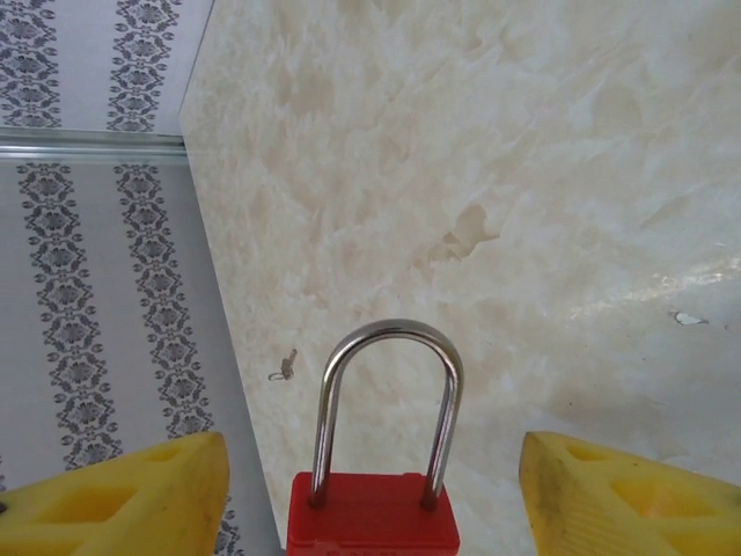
the thin silver shackle at (452, 402) separation from fingertips (cm):
2.3
sideways offset of the padlock at (343, 514) from fingertips (cm; positive means right):
-0.7
the padlock at (343, 514) vertical offset from gripper line, gripper frame (cm; positive means up):
-2.2
